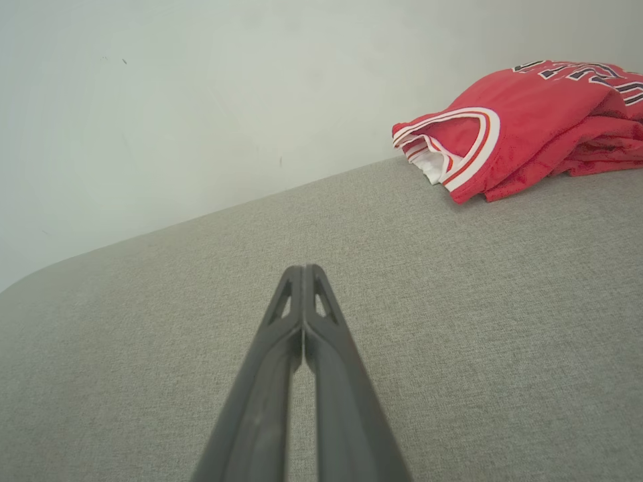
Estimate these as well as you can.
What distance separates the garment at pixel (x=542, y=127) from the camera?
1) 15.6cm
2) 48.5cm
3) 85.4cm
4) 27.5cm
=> 4)
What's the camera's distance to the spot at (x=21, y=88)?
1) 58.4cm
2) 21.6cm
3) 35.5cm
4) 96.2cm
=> 1)
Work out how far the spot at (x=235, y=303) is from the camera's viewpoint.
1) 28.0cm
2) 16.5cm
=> 1)
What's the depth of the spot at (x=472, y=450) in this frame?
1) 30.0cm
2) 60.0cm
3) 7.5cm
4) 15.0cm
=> 4)
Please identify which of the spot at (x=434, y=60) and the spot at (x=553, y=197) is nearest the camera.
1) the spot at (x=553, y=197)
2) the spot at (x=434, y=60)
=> 1)
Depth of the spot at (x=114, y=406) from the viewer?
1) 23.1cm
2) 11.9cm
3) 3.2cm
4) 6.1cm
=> 1)
